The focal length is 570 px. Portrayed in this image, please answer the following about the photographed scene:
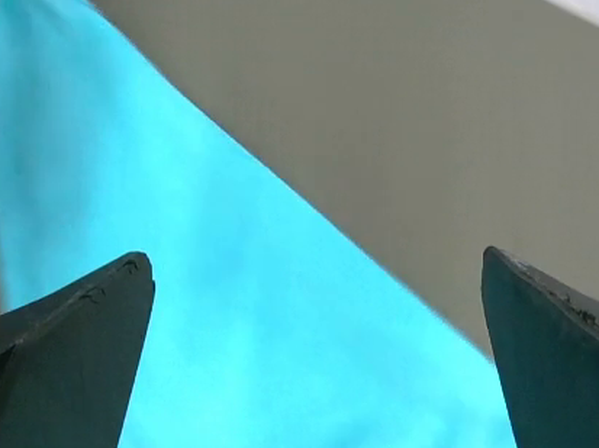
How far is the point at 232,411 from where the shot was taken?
321 mm

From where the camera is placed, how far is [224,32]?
351 millimetres

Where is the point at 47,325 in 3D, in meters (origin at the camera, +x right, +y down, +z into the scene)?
(-0.042, 0.017, 0.096)

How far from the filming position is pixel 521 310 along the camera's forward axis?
0.390 ft

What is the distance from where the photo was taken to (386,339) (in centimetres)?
37.0

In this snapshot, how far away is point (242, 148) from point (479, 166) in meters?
0.188

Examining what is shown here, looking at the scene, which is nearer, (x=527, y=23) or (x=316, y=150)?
(x=316, y=150)

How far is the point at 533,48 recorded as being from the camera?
46.7cm

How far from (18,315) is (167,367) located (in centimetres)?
21.8

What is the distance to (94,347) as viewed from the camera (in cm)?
11.4

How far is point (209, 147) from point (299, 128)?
6.3 cm

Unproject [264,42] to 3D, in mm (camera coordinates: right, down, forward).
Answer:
(-23, -118, 362)

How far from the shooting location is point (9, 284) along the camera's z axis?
28.3cm

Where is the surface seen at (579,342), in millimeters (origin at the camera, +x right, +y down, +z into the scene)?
(46, 19, 92)

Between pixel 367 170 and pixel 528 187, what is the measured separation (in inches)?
5.84

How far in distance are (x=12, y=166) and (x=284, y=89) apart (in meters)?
0.166

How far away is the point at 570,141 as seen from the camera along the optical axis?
18.54 inches

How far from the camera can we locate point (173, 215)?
1.060ft

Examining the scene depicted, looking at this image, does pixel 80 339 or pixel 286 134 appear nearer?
pixel 80 339

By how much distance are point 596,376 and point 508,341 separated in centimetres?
4.1

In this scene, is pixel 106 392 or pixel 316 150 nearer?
pixel 106 392

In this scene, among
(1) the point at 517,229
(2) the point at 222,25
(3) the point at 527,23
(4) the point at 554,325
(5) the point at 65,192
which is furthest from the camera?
(3) the point at 527,23

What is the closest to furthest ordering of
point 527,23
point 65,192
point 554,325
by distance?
1. point 554,325
2. point 65,192
3. point 527,23
